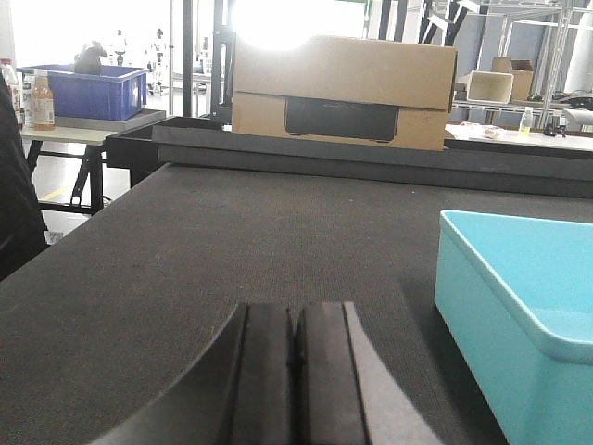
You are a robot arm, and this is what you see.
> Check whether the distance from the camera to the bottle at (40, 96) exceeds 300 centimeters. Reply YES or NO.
NO
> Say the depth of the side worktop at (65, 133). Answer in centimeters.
139.6 centimeters
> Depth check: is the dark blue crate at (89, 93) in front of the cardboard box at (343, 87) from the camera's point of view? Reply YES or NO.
NO
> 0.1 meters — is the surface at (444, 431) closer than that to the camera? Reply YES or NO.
NO
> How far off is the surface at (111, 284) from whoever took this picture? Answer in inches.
18.7 inches
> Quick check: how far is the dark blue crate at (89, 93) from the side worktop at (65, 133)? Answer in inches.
6.1 inches
